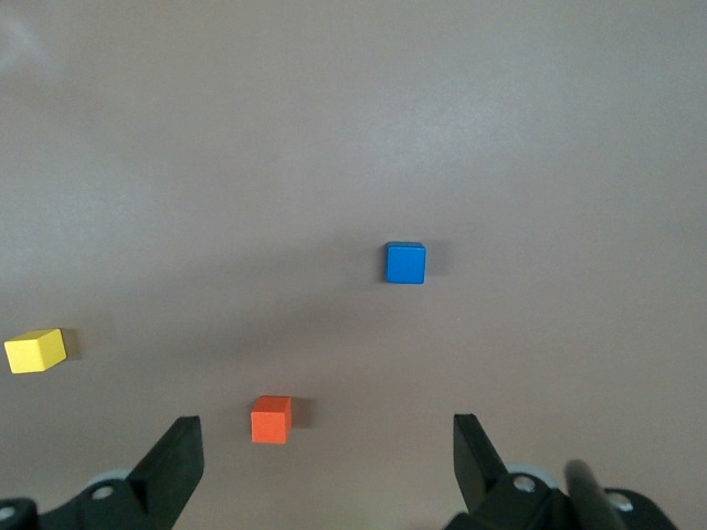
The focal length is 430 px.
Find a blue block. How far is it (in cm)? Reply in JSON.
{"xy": [405, 264], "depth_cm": 56.1}
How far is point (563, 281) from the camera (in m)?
0.601
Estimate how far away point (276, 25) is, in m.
0.550
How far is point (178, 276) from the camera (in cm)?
62.9
